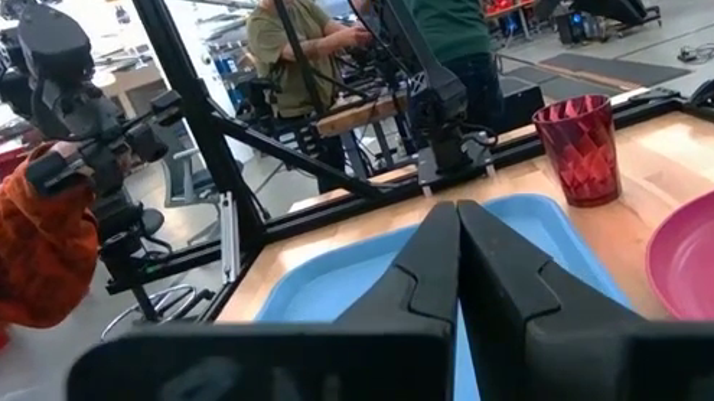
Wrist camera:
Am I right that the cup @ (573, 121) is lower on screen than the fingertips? No.
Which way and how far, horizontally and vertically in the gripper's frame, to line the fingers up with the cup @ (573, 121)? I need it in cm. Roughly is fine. In the gripper's own frame, pointing the fingers straight at the cup @ (573, 121) calls for a shift of 16 centimetres to the right and 11 centimetres down.
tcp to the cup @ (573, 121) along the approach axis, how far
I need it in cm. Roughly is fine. The cup @ (573, 121): 39 centimetres.
